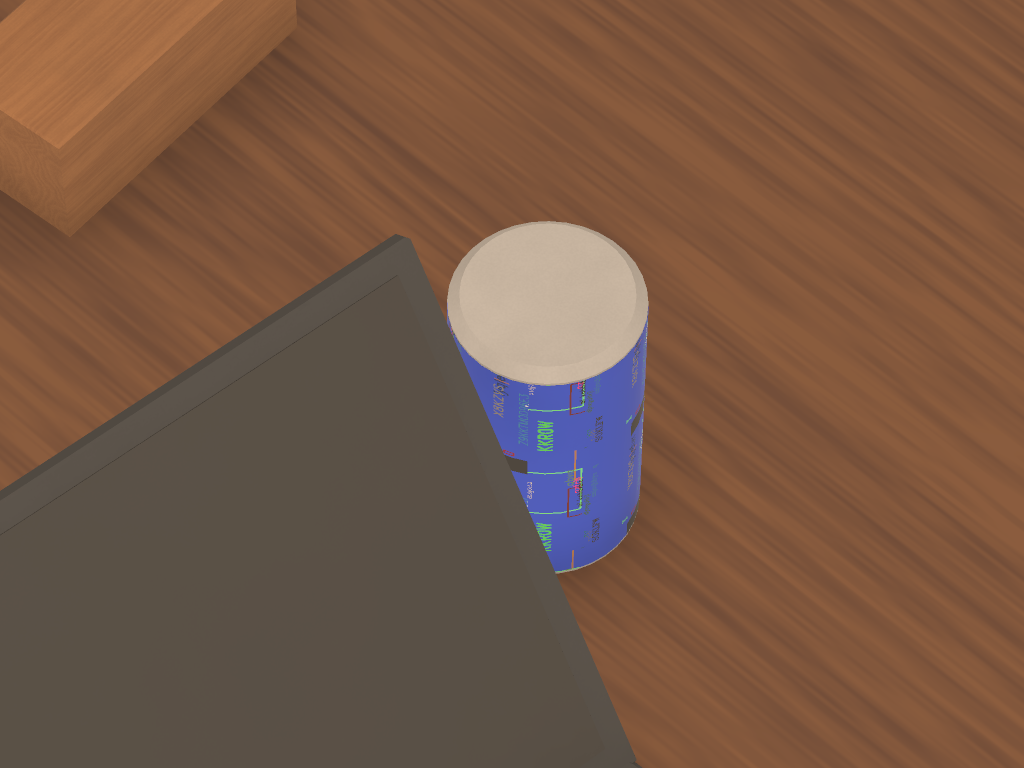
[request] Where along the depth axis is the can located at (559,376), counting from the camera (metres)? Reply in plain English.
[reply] Maybe 1.49 m.
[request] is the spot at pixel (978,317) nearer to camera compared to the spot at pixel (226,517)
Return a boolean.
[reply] False
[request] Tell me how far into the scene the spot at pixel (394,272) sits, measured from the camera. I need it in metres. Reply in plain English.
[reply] It's 1.44 m away.
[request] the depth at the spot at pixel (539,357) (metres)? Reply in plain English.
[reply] 1.49 m from the camera.
